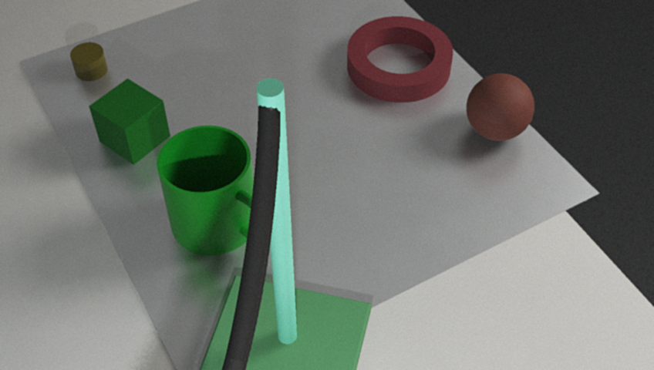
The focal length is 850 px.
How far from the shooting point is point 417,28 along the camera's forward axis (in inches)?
36.89

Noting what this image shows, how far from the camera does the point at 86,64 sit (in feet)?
2.948

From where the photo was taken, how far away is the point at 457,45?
6.523 feet

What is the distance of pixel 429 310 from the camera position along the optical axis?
0.733 metres

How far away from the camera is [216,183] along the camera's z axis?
81.1 cm

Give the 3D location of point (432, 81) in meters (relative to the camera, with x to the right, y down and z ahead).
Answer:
(0.110, -0.108, 0.885)

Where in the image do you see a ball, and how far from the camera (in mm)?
(500, 107), 811 mm

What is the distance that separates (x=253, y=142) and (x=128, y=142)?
12.4 centimetres

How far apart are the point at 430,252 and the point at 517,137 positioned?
0.175 m

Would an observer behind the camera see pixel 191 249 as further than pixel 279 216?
Yes

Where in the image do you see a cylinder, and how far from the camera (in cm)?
(89,61), 90.1 cm

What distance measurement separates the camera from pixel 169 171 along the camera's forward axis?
759 millimetres

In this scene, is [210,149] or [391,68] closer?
[210,149]

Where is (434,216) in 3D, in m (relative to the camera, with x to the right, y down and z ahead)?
(0.101, 0.029, 0.798)

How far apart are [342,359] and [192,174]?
0.759 feet

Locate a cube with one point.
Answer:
(130, 121)

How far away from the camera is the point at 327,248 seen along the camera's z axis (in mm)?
773

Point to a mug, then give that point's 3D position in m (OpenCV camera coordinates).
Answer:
(207,171), at (-0.113, -0.013, 0.797)

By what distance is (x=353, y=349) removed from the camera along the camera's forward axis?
69.0 cm

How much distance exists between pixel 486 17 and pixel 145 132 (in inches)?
54.96

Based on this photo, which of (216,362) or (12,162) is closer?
(216,362)
